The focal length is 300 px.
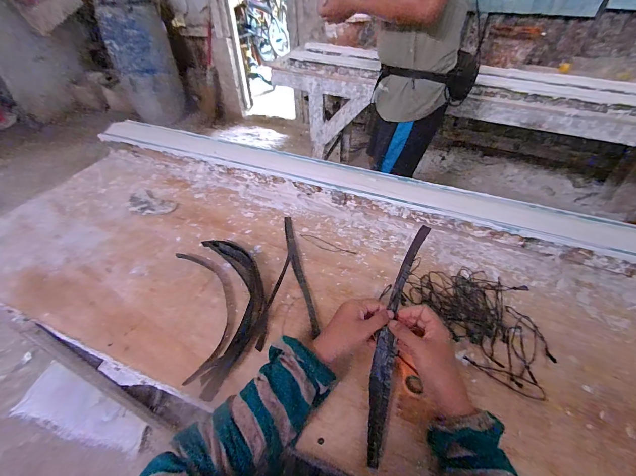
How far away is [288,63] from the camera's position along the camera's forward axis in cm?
146.2

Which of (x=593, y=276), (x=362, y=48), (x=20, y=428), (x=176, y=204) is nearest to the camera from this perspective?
(x=593, y=276)

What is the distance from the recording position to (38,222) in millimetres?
689

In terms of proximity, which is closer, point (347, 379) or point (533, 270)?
point (347, 379)

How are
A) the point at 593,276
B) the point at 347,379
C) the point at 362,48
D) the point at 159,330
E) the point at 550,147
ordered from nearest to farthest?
the point at 347,379
the point at 159,330
the point at 593,276
the point at 362,48
the point at 550,147

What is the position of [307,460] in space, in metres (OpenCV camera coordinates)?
(-0.013, 0.280, 0.376)

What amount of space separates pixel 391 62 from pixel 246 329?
972 mm

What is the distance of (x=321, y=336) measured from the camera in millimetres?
424

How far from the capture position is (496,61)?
58.33 inches

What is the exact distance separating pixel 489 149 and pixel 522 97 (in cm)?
119.1

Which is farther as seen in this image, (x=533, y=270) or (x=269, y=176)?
(x=269, y=176)

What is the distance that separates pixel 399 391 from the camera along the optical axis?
0.428 meters

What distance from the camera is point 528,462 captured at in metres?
0.387

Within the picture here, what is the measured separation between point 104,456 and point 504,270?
1383 millimetres

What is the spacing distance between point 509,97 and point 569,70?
24.14 inches

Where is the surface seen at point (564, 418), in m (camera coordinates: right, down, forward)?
(0.339, 0.249, 0.413)

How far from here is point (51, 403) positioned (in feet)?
3.738

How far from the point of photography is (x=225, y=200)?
2.417 feet

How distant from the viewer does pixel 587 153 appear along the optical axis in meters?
1.977

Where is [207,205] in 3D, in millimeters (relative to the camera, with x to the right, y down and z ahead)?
(-268, -79, 728)

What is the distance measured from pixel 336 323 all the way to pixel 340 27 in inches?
64.76

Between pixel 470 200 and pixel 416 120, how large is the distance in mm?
483

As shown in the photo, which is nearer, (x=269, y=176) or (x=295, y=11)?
(x=269, y=176)
